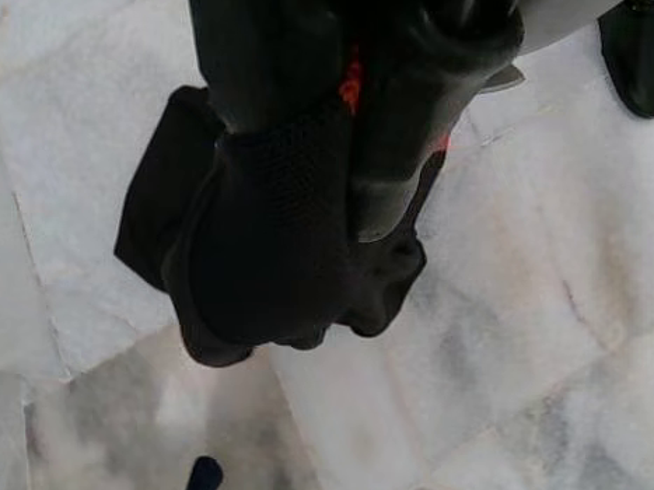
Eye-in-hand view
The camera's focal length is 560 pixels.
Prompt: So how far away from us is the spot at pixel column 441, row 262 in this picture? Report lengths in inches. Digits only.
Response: 24.6

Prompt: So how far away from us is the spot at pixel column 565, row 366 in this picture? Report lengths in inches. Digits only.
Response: 25.0

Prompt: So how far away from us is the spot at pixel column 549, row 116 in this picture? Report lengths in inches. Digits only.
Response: 24.3

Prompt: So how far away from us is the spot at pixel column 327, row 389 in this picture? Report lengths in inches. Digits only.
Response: 24.9

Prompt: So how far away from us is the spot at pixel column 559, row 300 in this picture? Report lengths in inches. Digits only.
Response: 24.8

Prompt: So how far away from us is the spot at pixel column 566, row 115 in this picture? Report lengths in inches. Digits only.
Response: 24.3

